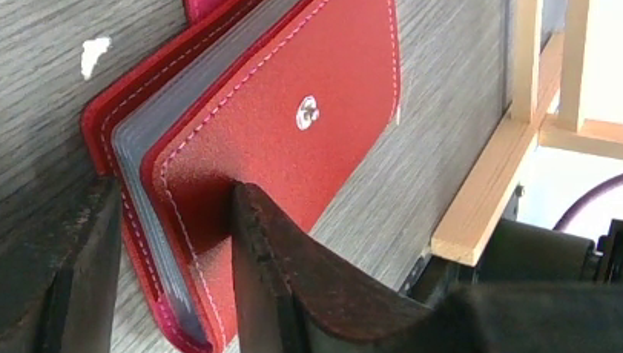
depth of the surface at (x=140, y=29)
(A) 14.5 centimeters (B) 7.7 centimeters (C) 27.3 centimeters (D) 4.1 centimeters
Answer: (A)
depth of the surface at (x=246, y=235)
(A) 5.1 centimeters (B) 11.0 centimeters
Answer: (B)
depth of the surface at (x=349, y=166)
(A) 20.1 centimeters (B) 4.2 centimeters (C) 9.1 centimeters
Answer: (A)
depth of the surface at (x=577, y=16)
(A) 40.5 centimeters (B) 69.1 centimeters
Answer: (A)
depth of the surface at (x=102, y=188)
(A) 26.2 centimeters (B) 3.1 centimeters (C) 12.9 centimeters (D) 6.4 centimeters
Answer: (C)
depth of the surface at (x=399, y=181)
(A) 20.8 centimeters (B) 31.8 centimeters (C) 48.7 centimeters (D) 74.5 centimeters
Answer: (B)
